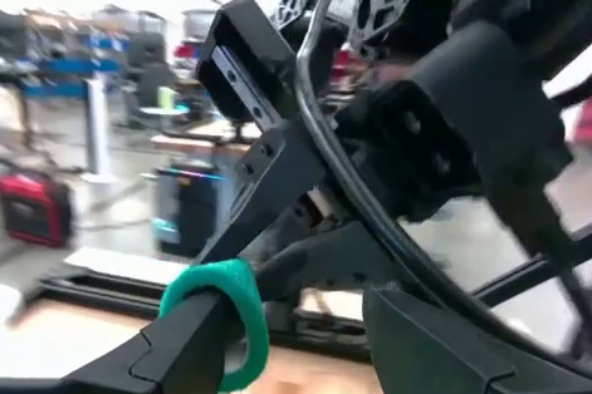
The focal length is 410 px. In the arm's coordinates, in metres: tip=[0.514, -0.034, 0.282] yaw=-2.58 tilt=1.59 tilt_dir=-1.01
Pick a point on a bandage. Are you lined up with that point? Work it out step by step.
Bandage: at (239, 329)
Spot straight below the gripper: below the image
Gap right in the image: about -0.013 m
Gap up in the image: about -0.011 m (measured in the arm's xy plane; from this camera angle, the point appears above the landing spot)
Image right, in the arm's axes = (cos(yaw), sin(yaw)) = (cos(-2.58), sin(-2.58)) = (-0.846, -0.533)
Image up, in the arm's axes = (-sin(yaw), cos(yaw)) = (0.533, -0.846)
Move = gap right * image right + gap up * image up = -0.013 * (-0.846, -0.533) + (-0.011) * (0.533, -0.846) = (0.005, 0.016) m
Target = tip + move = (0.514, -0.034) + (0.005, 0.016) = (0.519, -0.018) m
Length of the move = sqrt(0.005^2 + 0.016^2) = 0.017 m
Lined up (within 0.02 m)? 0.017 < 0.02, so yes
